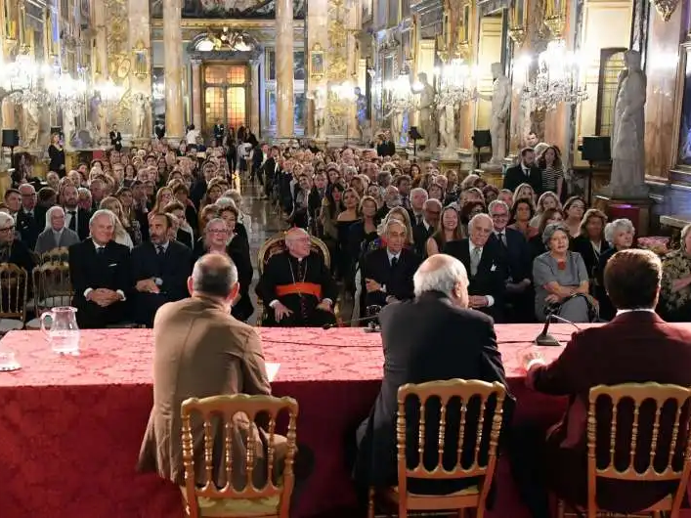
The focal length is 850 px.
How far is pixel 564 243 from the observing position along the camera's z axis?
6.25m

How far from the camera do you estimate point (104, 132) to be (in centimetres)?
3077

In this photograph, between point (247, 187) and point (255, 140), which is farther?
point (255, 140)

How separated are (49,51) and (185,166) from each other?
987cm

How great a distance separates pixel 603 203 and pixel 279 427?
7898 mm

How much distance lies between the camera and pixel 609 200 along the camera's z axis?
1061 cm

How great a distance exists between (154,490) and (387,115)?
76.8ft

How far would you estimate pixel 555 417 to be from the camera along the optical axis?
13.0ft

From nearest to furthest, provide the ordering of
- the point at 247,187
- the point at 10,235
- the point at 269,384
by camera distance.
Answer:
the point at 269,384 → the point at 10,235 → the point at 247,187

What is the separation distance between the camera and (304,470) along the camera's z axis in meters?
3.59

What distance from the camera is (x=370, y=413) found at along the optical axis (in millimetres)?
3587

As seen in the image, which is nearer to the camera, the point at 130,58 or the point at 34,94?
the point at 34,94

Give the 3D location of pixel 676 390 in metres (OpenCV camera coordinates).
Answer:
(1.22, 0.49, 3.17)

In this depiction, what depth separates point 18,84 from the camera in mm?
17778

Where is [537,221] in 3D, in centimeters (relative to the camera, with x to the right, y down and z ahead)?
(182, -36, 814)

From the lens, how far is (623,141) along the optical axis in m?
10.3

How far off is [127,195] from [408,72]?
593 inches

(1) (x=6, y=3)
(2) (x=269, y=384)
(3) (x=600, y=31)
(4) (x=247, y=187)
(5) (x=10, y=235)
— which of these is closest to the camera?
(2) (x=269, y=384)

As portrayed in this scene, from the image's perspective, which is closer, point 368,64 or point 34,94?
point 34,94

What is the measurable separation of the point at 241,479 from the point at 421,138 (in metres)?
18.5

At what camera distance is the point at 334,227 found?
1069 centimetres

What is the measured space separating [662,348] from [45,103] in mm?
20488

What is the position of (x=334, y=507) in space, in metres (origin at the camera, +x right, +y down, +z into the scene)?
(-0.05, 1.17, 4.02)
